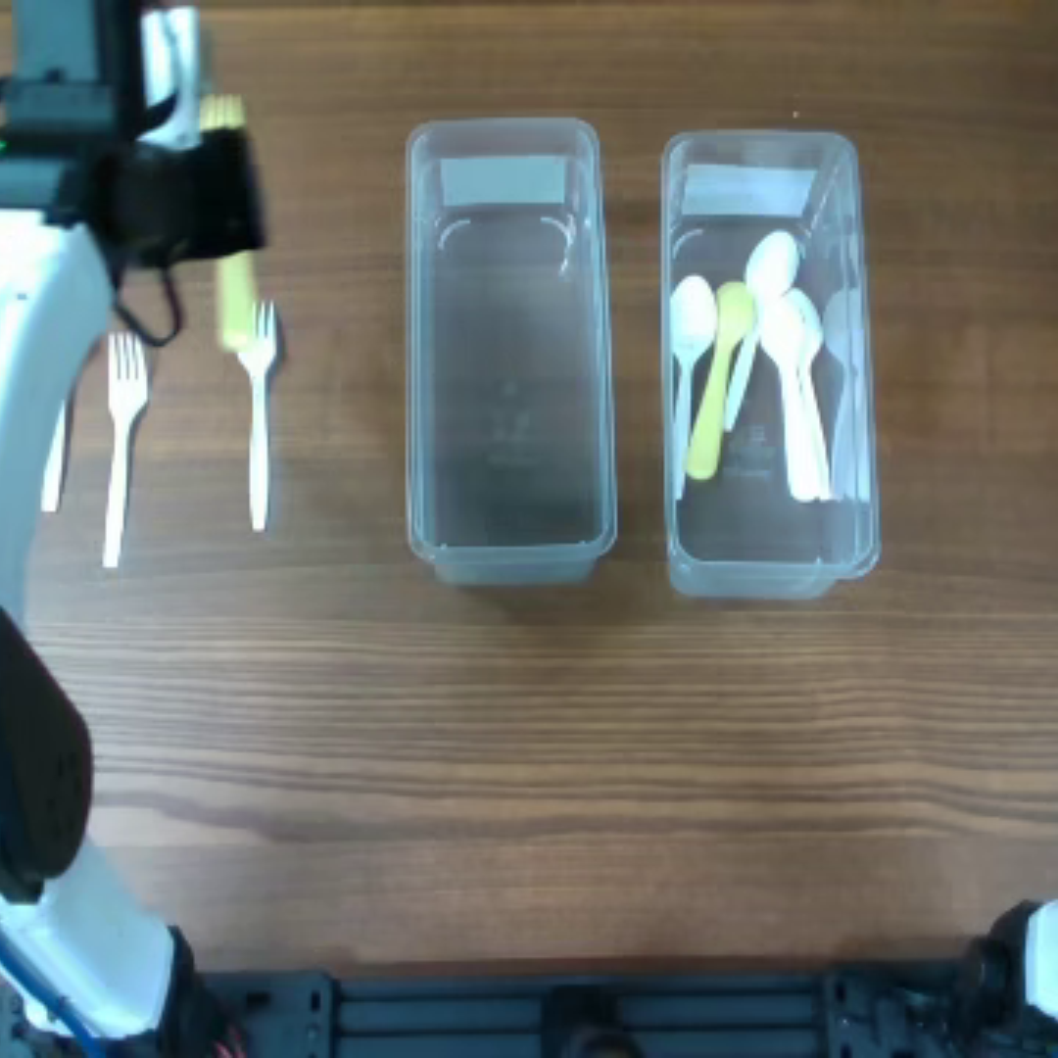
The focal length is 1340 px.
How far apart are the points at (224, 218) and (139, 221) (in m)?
0.13
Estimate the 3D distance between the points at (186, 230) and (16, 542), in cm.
26.5
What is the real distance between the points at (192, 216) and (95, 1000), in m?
0.39
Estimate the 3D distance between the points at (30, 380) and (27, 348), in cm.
1.2
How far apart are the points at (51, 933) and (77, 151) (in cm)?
32.3
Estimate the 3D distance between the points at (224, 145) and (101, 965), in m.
0.42
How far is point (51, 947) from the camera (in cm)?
56.6
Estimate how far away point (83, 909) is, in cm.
58.4
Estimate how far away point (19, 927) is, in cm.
54.3
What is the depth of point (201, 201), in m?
0.71
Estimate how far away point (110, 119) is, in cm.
59.8
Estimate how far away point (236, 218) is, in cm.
72.2
